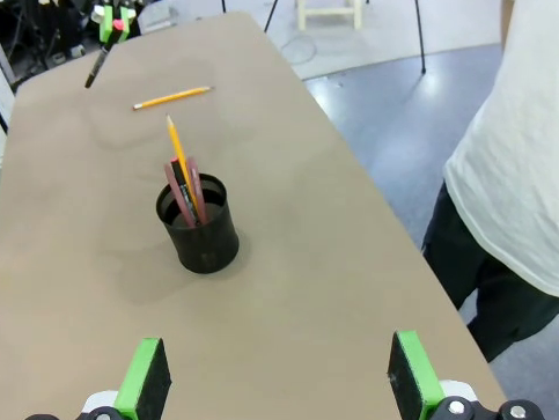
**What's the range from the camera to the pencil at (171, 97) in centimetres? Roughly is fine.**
76

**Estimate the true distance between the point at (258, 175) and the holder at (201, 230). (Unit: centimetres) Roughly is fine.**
19

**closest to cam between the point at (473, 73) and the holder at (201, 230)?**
holder at (201, 230)

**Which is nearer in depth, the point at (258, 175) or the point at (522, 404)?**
point at (522, 404)

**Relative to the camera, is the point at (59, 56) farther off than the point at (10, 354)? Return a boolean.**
true

